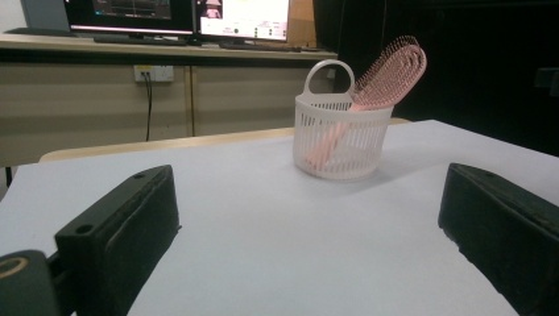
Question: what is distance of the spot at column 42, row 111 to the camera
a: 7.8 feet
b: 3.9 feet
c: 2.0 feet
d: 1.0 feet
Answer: b

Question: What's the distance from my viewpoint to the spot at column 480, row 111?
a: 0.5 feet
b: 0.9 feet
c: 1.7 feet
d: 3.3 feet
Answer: d

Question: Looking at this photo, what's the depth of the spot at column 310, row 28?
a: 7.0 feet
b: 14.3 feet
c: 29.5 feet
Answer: a

